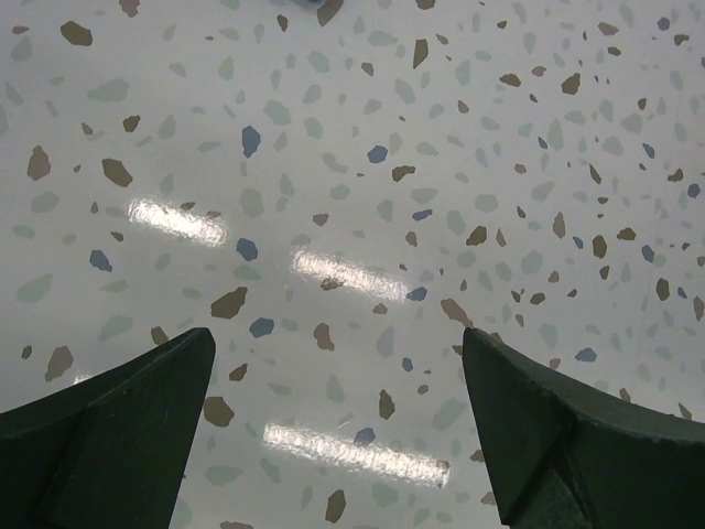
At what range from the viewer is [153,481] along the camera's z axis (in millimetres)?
104

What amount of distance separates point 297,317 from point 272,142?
4.70 inches

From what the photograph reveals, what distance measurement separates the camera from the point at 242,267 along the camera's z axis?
277 millimetres

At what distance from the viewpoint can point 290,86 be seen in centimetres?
29.8

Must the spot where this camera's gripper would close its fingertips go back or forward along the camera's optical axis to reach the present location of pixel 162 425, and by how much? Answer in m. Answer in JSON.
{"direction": "back", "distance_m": 0.040}

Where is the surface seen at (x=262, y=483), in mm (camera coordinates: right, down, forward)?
(-60, 134, 266)

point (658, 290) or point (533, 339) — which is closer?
point (533, 339)

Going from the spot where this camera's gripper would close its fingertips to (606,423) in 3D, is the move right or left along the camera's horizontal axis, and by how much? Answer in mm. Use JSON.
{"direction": "right", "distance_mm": 49}

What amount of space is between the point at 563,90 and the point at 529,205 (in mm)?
107

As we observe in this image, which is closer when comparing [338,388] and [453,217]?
[338,388]

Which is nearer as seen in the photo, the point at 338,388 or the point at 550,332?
the point at 338,388

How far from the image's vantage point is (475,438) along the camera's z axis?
0.303 metres

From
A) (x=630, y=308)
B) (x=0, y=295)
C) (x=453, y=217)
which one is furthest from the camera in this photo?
(x=630, y=308)

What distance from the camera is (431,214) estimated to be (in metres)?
0.313

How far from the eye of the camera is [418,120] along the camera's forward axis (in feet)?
1.047

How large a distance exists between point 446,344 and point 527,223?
0.378 feet

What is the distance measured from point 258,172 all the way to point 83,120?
110mm

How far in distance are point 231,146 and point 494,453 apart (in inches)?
9.65

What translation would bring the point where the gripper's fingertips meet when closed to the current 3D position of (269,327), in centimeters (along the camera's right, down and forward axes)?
(-5.0, 1.4, 12.9)

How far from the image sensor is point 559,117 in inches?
13.80

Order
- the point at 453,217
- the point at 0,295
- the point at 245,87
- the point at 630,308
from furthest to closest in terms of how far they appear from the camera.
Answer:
1. the point at 630,308
2. the point at 453,217
3. the point at 245,87
4. the point at 0,295

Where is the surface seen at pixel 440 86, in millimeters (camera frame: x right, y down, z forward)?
(61, -139, 327)

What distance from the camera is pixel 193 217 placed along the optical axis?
0.273 metres

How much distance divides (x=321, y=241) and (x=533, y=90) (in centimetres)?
21.8

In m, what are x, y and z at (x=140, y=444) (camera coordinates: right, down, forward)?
(-0.050, 0.041, 0.098)

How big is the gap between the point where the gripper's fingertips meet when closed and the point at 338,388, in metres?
0.146

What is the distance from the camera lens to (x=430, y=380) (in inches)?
11.80
